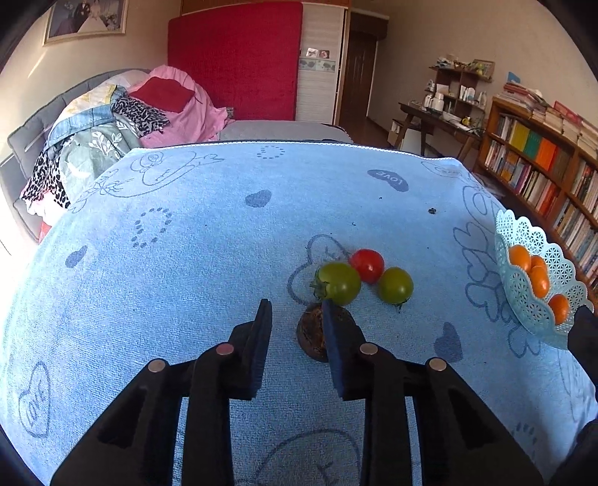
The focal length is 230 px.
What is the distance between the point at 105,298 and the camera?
144mm

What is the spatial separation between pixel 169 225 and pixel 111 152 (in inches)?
30.23

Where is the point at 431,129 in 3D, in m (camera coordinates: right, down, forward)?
(1.629, -1.415, 2.165)

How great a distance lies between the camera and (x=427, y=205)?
288mm

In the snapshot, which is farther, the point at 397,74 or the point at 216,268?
the point at 397,74

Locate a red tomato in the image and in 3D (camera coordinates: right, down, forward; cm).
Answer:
(368, 264), at (5.8, 1.4, 17.9)

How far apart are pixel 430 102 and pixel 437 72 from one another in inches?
21.68

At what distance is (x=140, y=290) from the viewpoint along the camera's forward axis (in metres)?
0.16

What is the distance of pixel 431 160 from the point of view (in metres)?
0.46

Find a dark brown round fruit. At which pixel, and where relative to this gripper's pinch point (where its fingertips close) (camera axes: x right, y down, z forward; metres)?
[312,333], offset (0.010, 0.020, 0.008)

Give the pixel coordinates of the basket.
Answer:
(523, 310)

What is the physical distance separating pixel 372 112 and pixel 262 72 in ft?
10.00

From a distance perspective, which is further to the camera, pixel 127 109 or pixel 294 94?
pixel 294 94

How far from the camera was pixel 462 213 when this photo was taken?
284 millimetres

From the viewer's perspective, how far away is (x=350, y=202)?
10.95 inches

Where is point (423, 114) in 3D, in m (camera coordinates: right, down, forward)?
(1.173, -1.224, 1.644)

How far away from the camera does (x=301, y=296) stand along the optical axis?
0.576ft

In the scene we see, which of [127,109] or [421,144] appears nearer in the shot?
[127,109]

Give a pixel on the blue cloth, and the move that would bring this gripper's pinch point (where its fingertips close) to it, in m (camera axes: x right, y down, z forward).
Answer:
(187, 262), offset (-0.096, -0.021, 0.056)

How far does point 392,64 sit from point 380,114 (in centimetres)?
111.8

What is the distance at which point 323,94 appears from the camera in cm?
270.1
